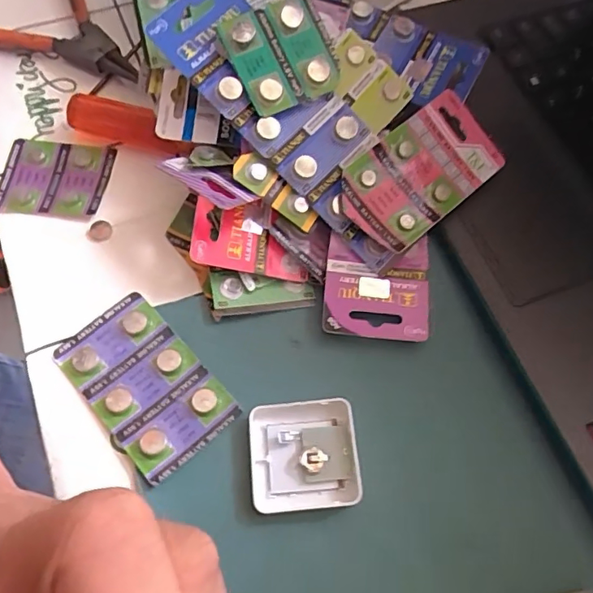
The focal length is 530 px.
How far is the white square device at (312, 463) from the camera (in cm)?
23.1
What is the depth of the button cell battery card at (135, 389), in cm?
24.7
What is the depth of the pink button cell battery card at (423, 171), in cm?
26.8
